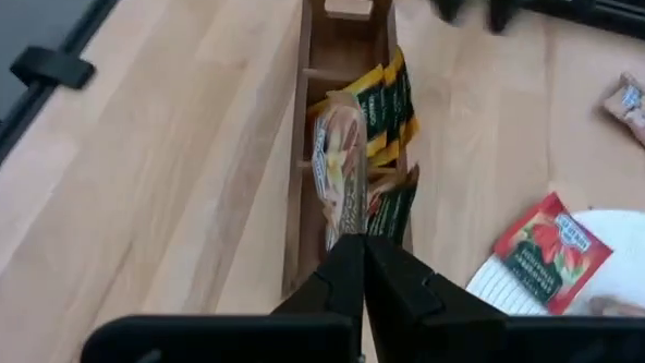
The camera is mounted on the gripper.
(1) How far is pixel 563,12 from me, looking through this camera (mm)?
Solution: I'd estimate 361 millimeters.
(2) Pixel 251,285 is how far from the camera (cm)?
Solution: Pixel 251,285 sits about 23.7 centimeters away.
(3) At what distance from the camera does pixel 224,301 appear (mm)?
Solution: About 232 millimeters.
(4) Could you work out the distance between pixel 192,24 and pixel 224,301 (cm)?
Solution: Roughly 24.7 centimeters in a straight line.
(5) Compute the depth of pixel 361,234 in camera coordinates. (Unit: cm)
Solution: Pixel 361,234 sits about 9.9 centimeters away.
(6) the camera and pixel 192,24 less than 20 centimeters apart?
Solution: no
